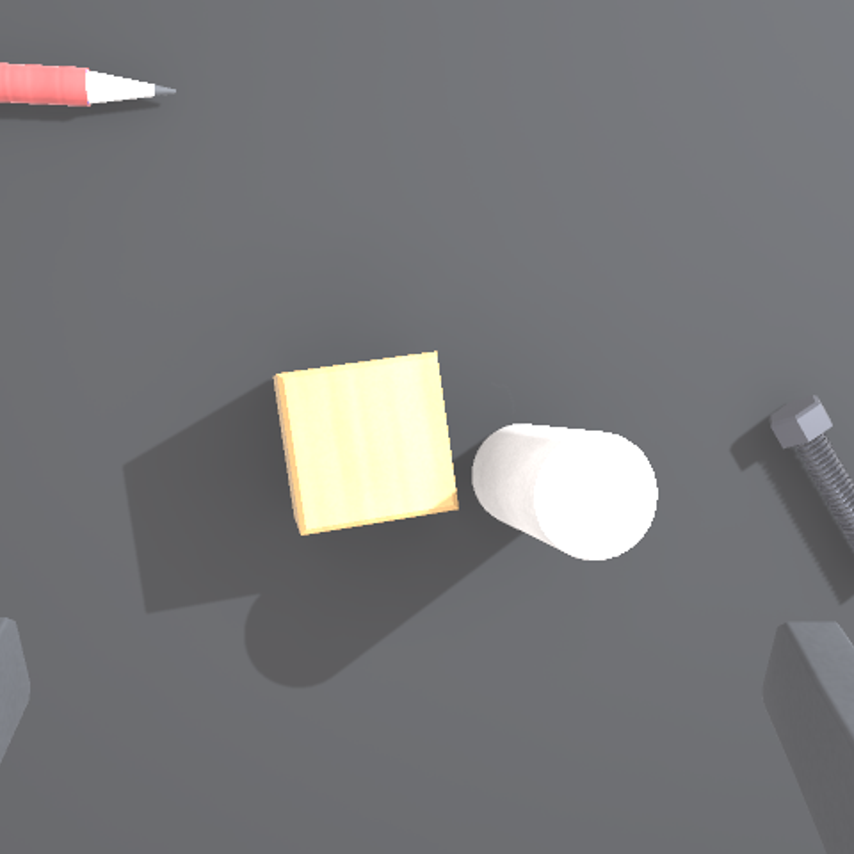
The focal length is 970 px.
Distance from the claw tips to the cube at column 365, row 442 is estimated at 8.4 centimetres.
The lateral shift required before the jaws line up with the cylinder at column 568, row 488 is 3.1 centimetres to the right.
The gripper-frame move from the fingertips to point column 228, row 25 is 3.9 centimetres to the left, 5.3 centimetres up and 14.9 centimetres forward.
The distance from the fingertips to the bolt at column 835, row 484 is 16.2 centimetres.
